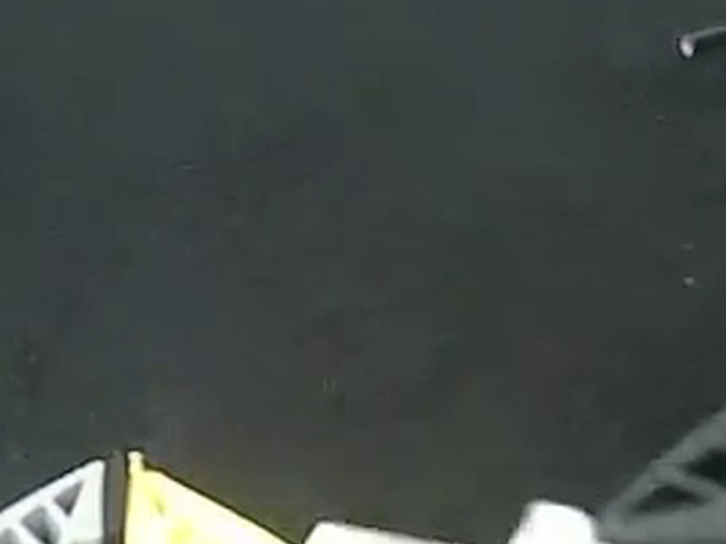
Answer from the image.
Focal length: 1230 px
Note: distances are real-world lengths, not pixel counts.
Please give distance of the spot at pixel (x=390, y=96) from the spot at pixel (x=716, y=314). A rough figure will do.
around 9cm
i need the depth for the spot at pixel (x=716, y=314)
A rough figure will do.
around 28cm
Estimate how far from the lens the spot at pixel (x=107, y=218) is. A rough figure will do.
around 27cm
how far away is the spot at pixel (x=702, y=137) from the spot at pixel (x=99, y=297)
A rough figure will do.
around 15cm
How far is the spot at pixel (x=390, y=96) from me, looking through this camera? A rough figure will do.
around 30cm
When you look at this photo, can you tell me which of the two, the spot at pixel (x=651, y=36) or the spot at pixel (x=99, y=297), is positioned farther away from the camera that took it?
the spot at pixel (x=651, y=36)
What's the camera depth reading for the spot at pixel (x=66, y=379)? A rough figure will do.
around 25cm
